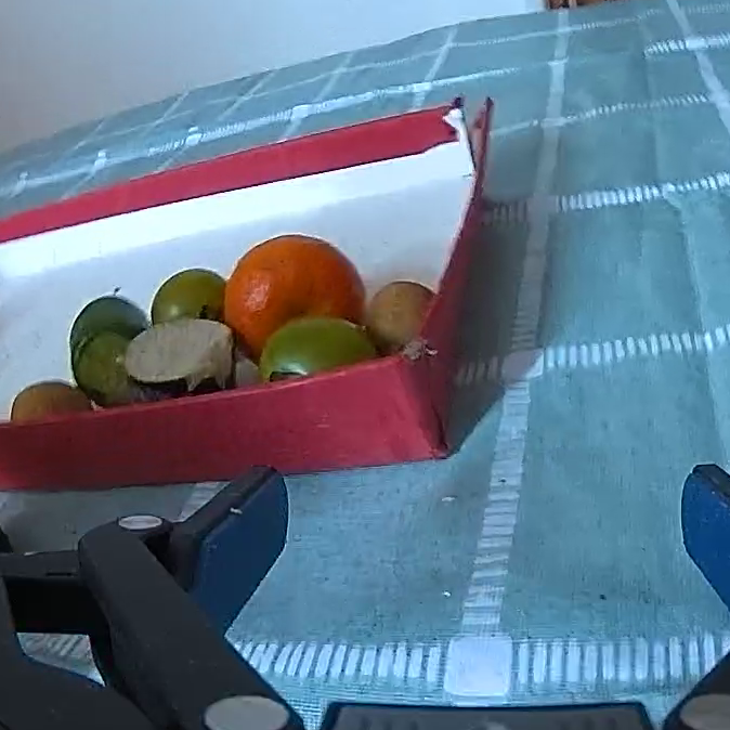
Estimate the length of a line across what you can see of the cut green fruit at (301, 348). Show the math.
Real span ≈ 3.0 cm
Edges: (262, 358), (366, 332)
Span in pixels = sqrt((366 - 262)^2 + (358 - 332)^2) = 107 px
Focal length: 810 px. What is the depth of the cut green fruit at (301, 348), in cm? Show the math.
Depth = focal length * real span / span in pixels = 810 * 3.0 / 107 = 22.7 cm
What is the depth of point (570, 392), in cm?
22.4
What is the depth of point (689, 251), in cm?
27.5
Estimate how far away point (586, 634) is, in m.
0.153
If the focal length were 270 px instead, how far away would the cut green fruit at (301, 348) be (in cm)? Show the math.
Depth = focal length * real span / span in pixels = 270 * 3.0 / 107 = 7.6 cm
